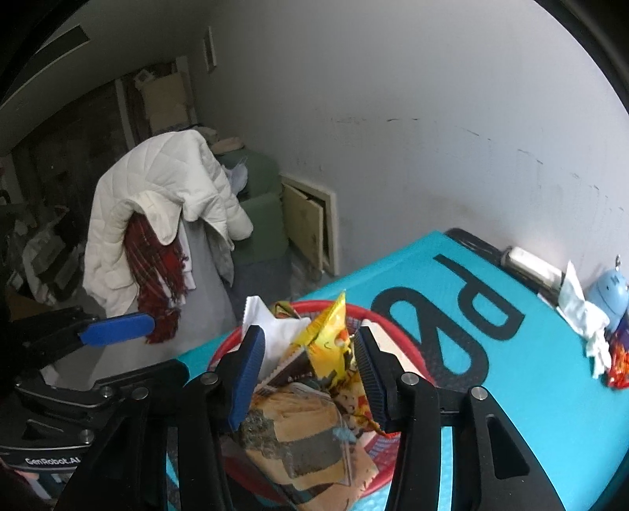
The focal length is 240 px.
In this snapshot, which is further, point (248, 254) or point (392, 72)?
point (248, 254)

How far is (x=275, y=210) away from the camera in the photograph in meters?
0.992

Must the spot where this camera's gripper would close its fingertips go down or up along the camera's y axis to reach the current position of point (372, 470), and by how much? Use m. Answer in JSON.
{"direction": "down", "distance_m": 0.075}

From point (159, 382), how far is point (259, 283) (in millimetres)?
1083

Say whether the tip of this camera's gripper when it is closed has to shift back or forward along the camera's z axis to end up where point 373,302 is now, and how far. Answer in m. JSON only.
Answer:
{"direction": "forward", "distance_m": 0.160}

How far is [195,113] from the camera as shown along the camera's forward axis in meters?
2.301

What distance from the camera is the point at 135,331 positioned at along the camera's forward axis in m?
0.134

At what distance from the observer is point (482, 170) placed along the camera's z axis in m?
0.336

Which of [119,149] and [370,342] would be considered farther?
[119,149]

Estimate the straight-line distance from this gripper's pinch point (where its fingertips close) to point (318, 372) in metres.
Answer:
0.026

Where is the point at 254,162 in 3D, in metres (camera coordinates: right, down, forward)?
(-0.252, -0.480, 1.006)

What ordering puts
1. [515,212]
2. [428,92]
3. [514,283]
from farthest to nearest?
[428,92] > [515,212] > [514,283]

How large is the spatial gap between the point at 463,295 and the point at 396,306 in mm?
103

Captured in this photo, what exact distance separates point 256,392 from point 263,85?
1.154m

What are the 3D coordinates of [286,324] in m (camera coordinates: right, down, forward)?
(-0.017, 0.041, 0.171)

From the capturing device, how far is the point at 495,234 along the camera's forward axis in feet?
1.196

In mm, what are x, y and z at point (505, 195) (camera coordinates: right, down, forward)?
(351, -131, 315)

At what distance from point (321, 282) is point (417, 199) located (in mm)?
721

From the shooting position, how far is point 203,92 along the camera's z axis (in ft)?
5.687

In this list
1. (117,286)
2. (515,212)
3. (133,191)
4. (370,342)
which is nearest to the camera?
(370,342)

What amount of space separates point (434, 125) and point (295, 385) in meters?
0.508

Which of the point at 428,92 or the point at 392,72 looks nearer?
the point at 428,92

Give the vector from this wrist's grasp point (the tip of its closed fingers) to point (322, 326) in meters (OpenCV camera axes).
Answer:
(0.006, -0.001, 0.015)

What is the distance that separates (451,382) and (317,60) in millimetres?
820

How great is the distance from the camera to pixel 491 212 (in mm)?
355

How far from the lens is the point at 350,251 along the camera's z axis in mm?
851

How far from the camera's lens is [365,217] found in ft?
2.309
